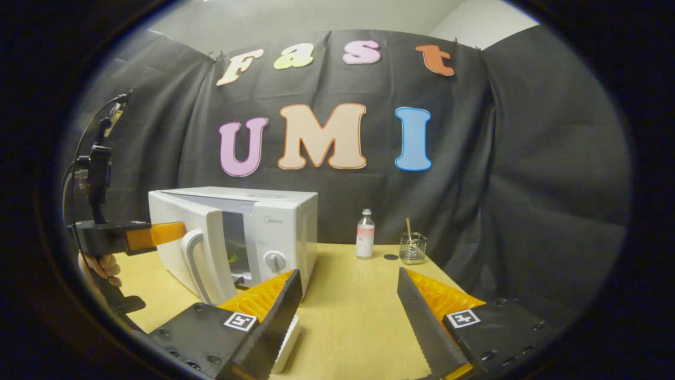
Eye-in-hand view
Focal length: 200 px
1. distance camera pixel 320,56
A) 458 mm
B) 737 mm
B
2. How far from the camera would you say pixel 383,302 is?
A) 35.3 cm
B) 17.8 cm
A
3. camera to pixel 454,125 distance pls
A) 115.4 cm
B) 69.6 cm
B
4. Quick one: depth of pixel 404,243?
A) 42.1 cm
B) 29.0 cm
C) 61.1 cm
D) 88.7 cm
C
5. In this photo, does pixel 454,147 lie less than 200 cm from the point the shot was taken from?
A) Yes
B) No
A
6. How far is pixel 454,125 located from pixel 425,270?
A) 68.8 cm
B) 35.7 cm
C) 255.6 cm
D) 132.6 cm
A
